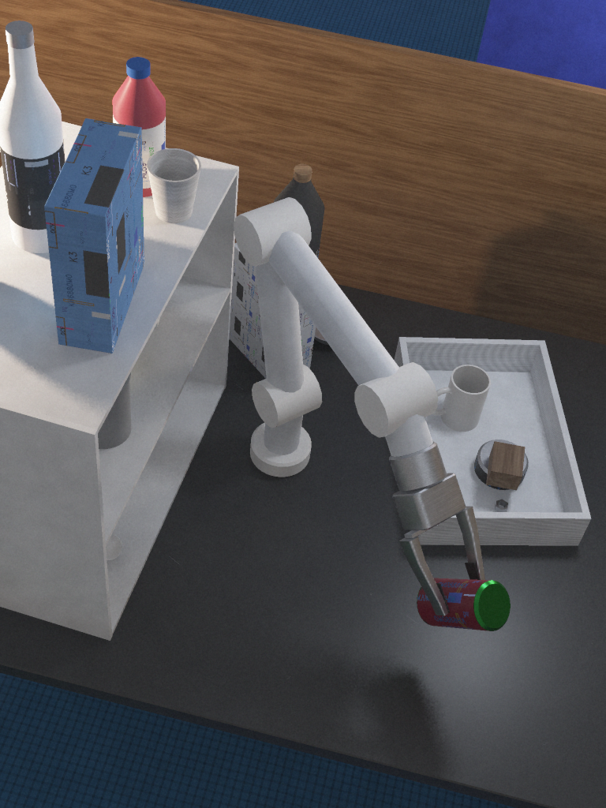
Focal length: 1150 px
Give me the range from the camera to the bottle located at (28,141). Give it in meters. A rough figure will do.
1.4
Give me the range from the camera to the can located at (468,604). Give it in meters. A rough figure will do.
1.5
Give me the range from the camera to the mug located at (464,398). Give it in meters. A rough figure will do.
1.9
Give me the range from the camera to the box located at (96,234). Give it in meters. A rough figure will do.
1.2
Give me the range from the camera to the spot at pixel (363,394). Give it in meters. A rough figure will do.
1.5
